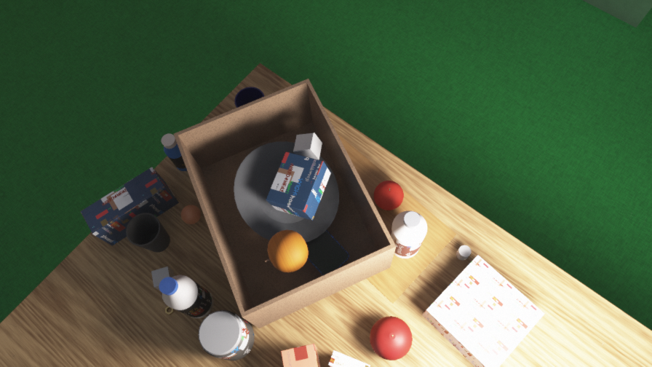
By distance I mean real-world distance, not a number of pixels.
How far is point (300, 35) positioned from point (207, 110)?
50.9 cm

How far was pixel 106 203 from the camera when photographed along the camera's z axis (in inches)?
41.93

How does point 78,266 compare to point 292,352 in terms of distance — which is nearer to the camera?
point 292,352

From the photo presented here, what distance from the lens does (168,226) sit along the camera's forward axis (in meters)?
1.14

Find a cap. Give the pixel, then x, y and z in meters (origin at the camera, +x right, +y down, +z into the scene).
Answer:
(463, 253), at (0.286, 0.144, 1.049)

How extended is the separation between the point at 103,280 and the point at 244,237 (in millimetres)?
316

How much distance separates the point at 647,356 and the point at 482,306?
1.134 feet

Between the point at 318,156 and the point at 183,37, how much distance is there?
1.39 metres

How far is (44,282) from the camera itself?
110.3cm

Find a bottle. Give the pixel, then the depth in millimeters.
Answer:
(186, 296), 924 millimeters

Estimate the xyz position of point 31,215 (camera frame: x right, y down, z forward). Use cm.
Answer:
(-109.8, 12.1, 188.8)

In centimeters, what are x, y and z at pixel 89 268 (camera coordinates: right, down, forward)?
(-52.0, 18.6, 111.0)

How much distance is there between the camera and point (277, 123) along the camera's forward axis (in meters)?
1.15

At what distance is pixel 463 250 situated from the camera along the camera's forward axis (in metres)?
1.05

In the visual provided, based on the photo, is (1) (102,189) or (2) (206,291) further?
(1) (102,189)

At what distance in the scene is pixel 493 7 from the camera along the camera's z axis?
2139mm

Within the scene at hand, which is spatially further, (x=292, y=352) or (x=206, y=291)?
(x=206, y=291)

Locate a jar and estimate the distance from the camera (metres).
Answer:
[226, 336], 0.918 metres

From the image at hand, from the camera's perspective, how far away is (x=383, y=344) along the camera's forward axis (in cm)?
95.0

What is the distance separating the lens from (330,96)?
201.6 centimetres
